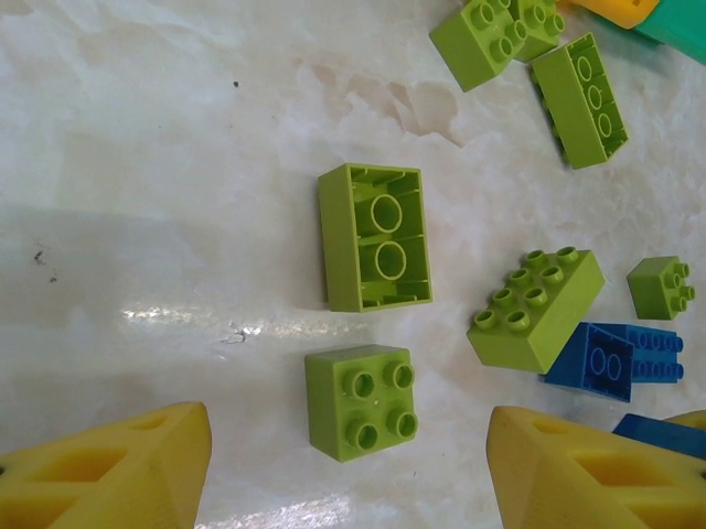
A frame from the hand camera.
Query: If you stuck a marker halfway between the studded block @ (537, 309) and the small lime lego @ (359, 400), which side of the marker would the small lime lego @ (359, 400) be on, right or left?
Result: Left.
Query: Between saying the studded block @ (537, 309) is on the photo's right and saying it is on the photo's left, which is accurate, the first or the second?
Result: The first.
